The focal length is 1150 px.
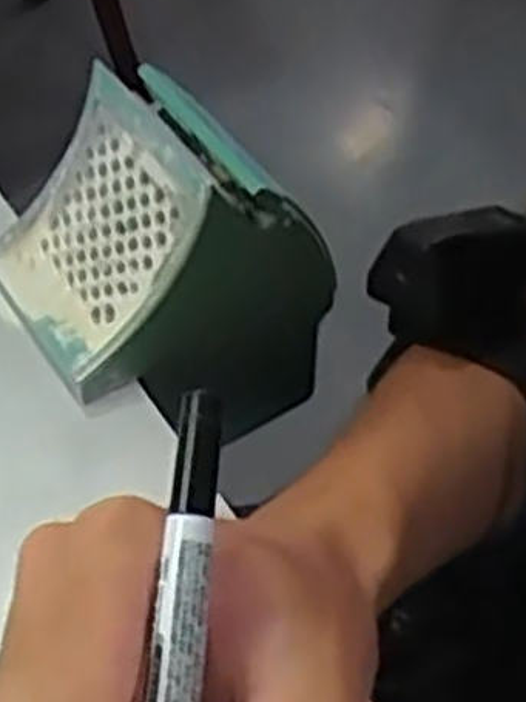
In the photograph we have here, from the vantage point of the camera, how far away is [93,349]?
39.9cm

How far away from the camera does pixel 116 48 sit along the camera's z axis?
1572 mm

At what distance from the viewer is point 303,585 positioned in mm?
269

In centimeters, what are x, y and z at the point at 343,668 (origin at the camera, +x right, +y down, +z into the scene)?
(1.8, 7.1, 25.6)

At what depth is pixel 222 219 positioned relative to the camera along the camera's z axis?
378 millimetres

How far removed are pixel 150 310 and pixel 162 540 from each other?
15.2cm

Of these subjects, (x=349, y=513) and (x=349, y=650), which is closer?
(x=349, y=650)

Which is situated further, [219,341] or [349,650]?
[219,341]

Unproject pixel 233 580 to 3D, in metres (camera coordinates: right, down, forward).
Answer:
(-0.007, 0.052, 0.255)

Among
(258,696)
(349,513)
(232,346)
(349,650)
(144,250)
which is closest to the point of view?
(258,696)

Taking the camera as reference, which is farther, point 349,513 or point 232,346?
point 232,346

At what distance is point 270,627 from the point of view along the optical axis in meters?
0.253

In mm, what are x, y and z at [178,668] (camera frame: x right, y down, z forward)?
(-17, 65, 232)

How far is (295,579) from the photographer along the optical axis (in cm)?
26.8

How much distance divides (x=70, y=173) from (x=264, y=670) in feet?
0.739

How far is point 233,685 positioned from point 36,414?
0.583 ft

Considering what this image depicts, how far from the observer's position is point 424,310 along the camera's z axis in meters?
0.394

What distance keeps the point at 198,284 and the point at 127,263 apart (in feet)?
0.086

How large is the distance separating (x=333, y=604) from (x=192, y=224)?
0.145 m

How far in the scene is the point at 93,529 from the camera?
24.7 cm

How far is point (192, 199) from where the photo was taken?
0.367 meters

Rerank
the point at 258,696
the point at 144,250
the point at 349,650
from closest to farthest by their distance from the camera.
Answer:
the point at 258,696 → the point at 349,650 → the point at 144,250

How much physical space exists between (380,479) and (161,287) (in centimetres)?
10.1
